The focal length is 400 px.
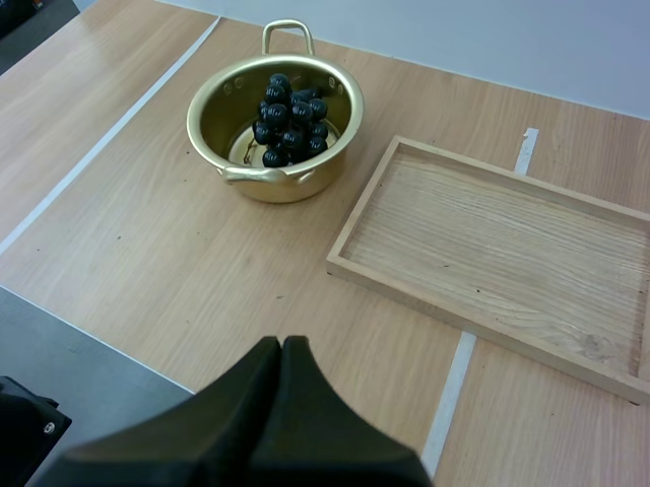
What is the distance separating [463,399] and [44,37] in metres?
2.401

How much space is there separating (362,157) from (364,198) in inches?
3.02

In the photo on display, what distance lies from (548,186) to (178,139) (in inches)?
15.55

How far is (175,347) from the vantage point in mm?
334

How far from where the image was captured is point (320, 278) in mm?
358

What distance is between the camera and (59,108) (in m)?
0.496

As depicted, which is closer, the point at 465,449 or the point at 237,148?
the point at 465,449

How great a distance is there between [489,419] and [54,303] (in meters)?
0.386

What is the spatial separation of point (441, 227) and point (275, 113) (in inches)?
7.21

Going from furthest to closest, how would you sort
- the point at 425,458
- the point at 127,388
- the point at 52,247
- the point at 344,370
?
the point at 127,388, the point at 52,247, the point at 344,370, the point at 425,458

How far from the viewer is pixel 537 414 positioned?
292 millimetres

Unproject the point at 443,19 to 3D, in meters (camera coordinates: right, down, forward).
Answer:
(0.128, -0.252, 0.434)

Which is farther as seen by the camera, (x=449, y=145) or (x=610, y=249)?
(x=449, y=145)

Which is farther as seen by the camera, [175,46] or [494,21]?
[175,46]

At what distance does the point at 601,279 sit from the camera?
0.332 m

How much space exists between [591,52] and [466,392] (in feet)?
1.181

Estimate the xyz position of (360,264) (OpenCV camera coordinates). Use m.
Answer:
(0.029, 0.016, 0.354)

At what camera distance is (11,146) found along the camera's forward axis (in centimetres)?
46.7

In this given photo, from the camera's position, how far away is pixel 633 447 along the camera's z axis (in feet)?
0.913

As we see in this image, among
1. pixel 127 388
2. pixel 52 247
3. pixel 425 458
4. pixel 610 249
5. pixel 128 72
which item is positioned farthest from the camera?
pixel 127 388

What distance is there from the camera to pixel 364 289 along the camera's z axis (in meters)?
0.350

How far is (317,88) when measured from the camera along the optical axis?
418mm

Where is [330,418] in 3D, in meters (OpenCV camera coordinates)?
(0.000, 0.030, 0.069)
